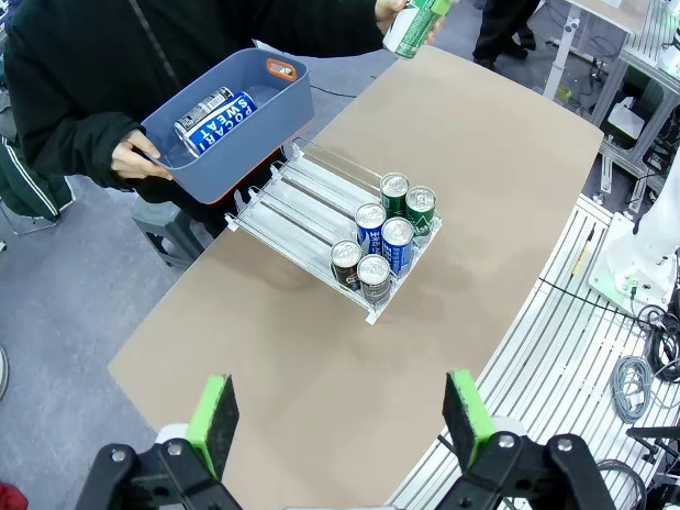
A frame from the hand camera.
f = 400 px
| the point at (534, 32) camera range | 2.36m |
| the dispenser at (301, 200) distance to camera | 0.84m |
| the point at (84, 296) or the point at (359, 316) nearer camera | the point at (359, 316) |
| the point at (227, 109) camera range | 0.62m |
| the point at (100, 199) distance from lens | 2.12m |
